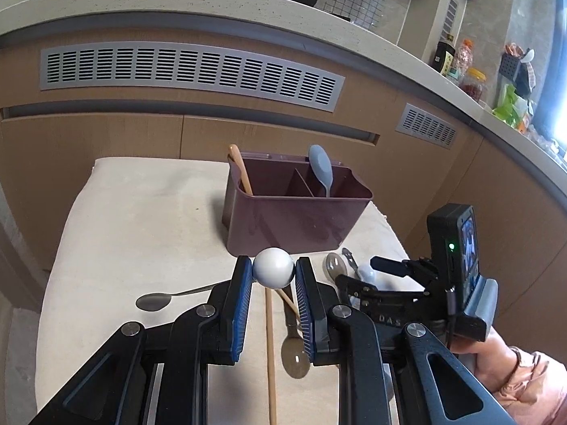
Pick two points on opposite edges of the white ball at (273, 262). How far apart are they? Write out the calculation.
Real span ≈ 2.0 cm
Edges: (273, 247), (273, 288)
Apparent span = 288 - 247 = 41 px
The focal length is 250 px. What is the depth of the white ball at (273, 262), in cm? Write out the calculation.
Depth = focal length * real span / apparent span = 250 * 2.0 / 41 = 12.2 cm
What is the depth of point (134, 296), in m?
0.228
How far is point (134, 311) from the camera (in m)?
0.214
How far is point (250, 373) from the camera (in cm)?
19.9
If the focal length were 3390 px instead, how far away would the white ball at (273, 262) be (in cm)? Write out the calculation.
Depth = focal length * real span / apparent span = 3390 * 2.0 / 41 = 165.4 cm
